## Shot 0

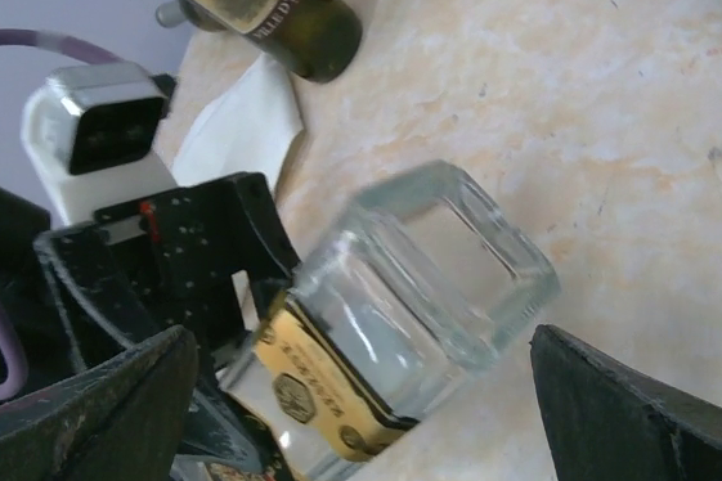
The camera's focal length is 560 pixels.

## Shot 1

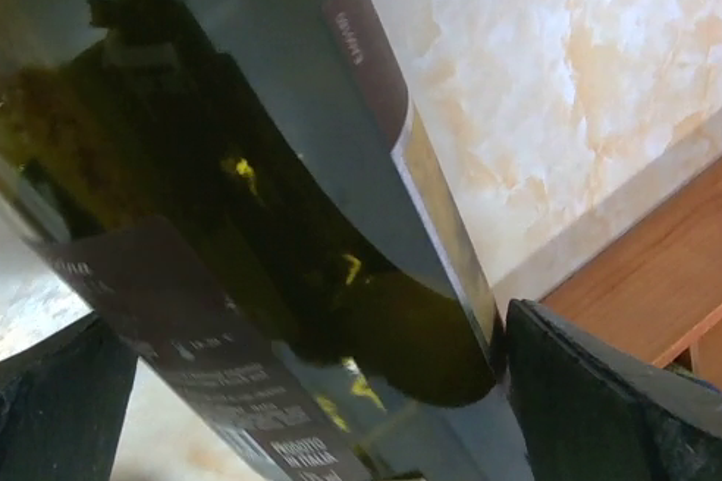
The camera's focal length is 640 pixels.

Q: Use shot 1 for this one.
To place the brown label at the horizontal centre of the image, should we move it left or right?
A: Right
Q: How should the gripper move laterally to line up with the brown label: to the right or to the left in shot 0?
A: Left
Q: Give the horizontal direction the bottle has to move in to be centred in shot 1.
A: Right
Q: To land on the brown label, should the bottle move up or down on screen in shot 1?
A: Down
